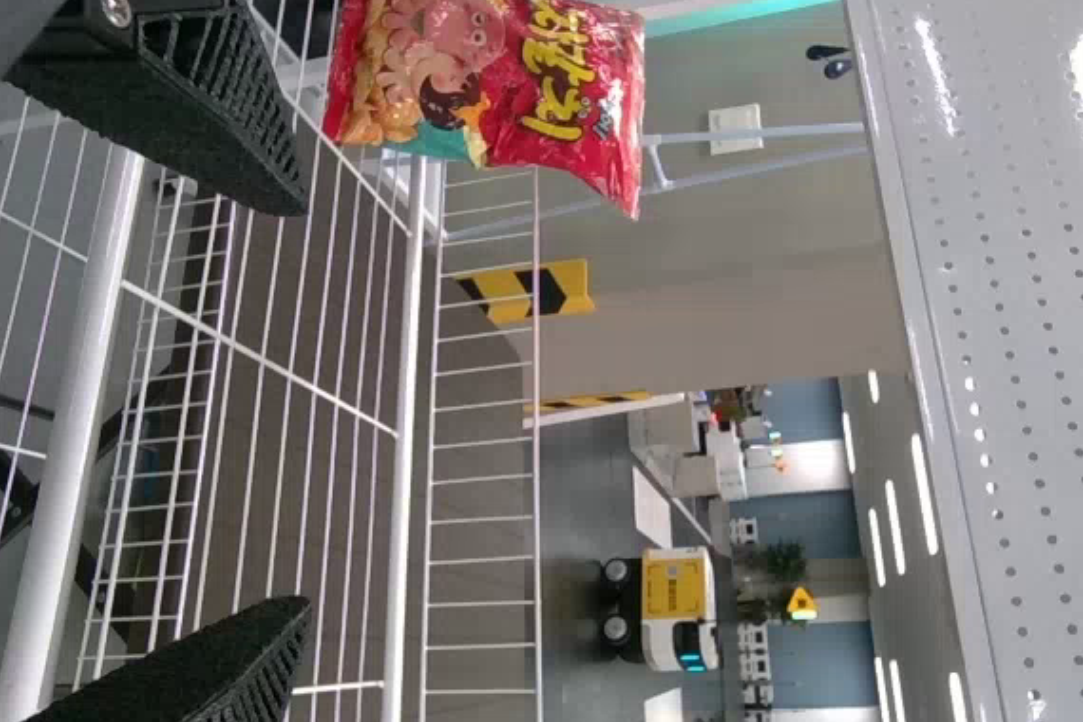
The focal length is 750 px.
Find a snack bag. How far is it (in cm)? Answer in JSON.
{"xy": [493, 75], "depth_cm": 50.3}
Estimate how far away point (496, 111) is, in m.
0.510
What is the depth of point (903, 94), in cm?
52.0
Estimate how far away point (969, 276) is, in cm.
47.1
